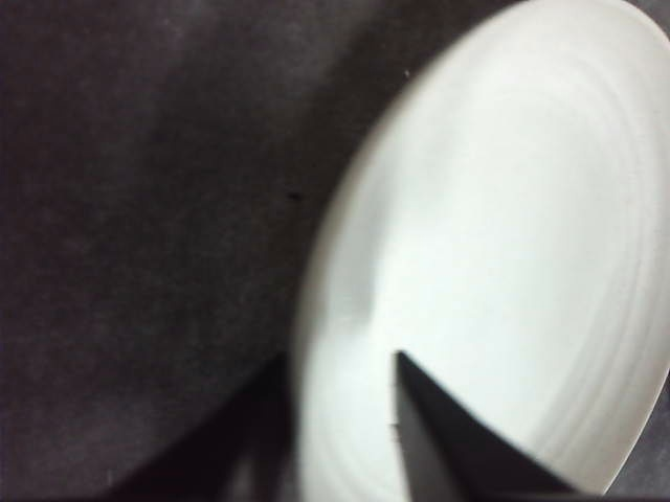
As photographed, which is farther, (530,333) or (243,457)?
(530,333)

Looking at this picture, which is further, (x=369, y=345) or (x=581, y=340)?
(x=581, y=340)

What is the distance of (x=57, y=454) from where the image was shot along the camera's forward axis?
0.107 m

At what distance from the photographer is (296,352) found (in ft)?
0.421

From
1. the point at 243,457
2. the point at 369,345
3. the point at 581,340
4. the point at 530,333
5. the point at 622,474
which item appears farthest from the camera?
the point at 622,474

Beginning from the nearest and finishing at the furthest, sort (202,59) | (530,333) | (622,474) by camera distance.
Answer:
(202,59)
(530,333)
(622,474)

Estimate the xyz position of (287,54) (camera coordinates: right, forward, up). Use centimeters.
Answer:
(-1.4, 11.7, 4.8)

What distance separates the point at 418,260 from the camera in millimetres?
133

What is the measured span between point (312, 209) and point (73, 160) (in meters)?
0.057

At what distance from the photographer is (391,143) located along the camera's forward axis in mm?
125

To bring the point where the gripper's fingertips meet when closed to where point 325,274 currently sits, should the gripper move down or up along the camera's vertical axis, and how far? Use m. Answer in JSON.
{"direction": "up", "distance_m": 0.024}

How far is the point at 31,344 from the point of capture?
100mm

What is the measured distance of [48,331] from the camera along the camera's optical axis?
101 millimetres

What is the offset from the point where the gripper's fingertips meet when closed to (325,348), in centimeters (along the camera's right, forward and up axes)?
(-0.6, 0.1, 0.4)

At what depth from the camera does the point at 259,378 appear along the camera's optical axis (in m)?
0.106

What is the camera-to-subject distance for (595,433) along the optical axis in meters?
0.210

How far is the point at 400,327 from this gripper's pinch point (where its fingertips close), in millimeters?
21

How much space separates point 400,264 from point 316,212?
0.027 metres

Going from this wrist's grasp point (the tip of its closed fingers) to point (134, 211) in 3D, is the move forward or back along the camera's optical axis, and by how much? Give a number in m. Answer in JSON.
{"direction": "back", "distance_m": 0.018}

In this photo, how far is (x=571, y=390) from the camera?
7.81 inches

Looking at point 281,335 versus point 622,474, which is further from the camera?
point 622,474

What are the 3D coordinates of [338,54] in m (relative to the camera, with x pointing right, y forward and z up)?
(-0.001, 0.124, 0.051)

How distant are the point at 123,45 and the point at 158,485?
84 millimetres

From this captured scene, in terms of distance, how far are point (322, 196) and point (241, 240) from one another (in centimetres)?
2.6

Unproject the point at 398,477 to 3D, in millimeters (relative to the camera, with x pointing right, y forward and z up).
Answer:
(17, 146, -69)

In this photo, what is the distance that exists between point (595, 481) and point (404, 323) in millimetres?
138

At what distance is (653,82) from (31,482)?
21.1 cm
